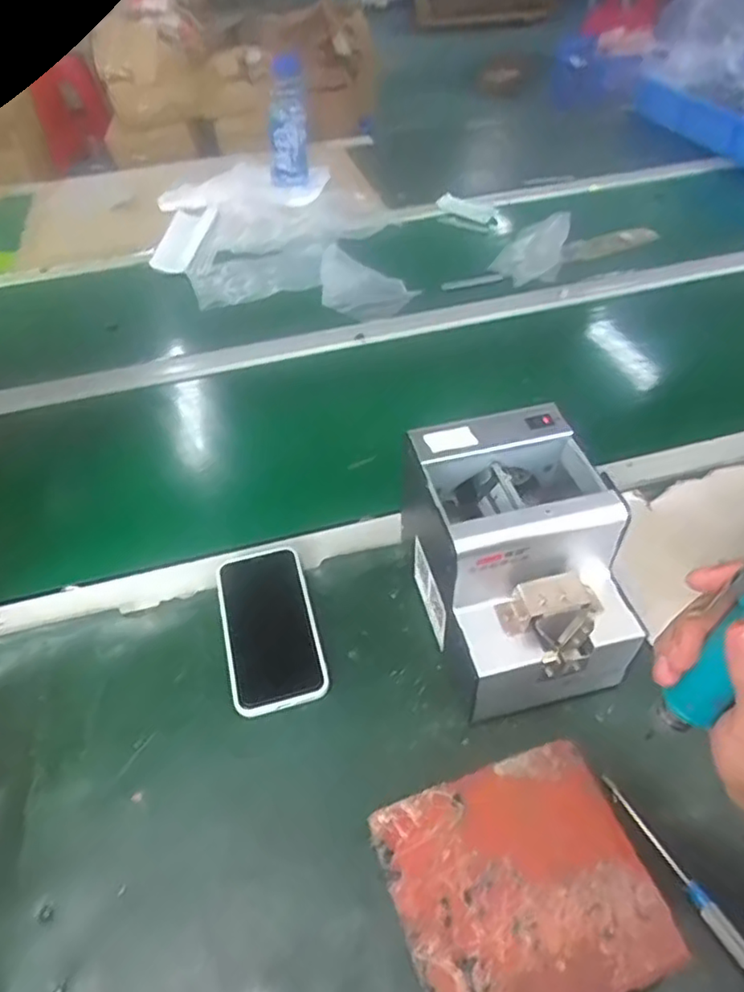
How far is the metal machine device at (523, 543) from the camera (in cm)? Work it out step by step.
Edge pixels: (487, 414), (562, 701)
Physical size across the view ≈ 22.3 cm
Size in the image = √((562 − 487)² + (701 − 414)²) = 297 px
Focal length ≈ 630 px
Depth = focal length × physical size ÷ size in the image = 630 × 22.3 ÷ 297 = 47.3 cm
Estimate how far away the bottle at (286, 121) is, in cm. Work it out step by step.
Edge pixels: (284, 53), (289, 187)
Physical size across the view ≈ 23.2 cm
Size in the image = √((289 − 284)² + (187 − 53)²) = 134 px
Depth = focal length × physical size ÷ size in the image = 630 × 23.2 ÷ 134 = 109.1 cm
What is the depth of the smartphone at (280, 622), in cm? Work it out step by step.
Edge pixels: (247, 555), (286, 709)
Physical size across the view ≈ 13.2 cm
Size in the image = √((286 − 247)² + (709 − 555)²) = 159 px
Depth = focal length × physical size ÷ size in the image = 630 × 13.2 ÷ 159 = 52.3 cm
